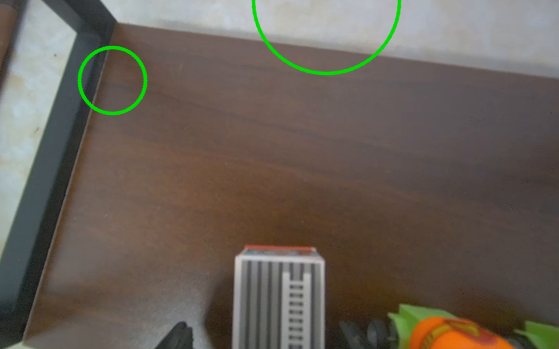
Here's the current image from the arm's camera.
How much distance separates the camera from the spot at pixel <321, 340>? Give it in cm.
6.6
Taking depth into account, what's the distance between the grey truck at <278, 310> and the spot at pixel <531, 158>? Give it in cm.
12.6
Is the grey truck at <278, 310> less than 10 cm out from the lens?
Yes.
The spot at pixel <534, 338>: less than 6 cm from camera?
No.
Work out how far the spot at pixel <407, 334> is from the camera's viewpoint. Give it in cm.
8.4
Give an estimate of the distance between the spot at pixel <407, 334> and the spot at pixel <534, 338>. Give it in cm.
4.8
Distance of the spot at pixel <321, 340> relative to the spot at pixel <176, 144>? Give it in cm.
10.0
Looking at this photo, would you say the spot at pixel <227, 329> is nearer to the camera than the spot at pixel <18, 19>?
Yes.
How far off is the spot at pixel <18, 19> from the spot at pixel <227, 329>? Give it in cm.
26.2
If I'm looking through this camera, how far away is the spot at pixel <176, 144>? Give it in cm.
11.7
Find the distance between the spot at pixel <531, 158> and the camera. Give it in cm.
11.0
